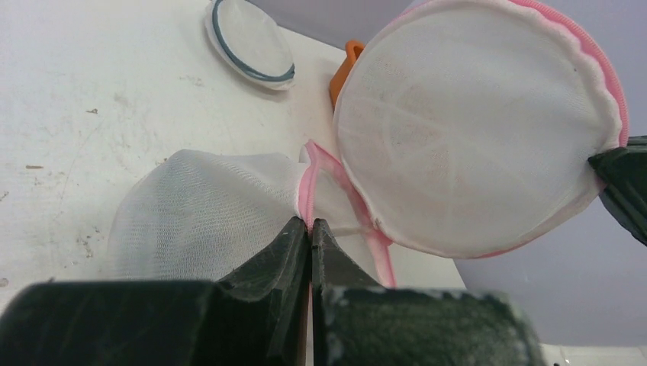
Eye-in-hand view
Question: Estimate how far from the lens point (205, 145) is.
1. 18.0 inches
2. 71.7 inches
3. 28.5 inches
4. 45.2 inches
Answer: 1.

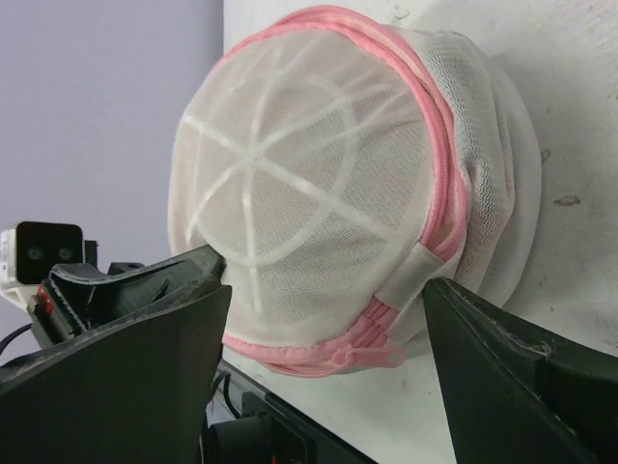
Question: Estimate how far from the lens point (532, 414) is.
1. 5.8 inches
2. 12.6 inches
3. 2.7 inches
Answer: 3.

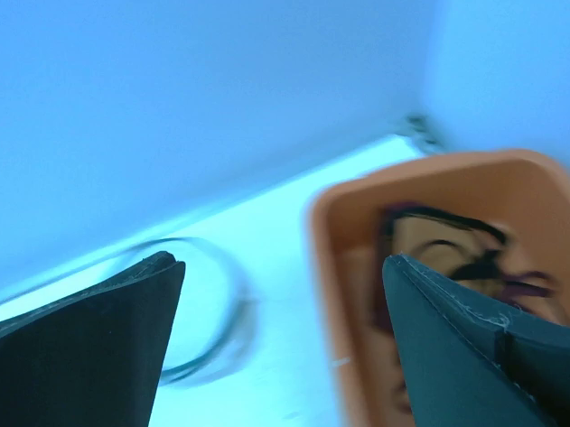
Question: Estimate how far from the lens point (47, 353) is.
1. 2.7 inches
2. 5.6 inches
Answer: 1.

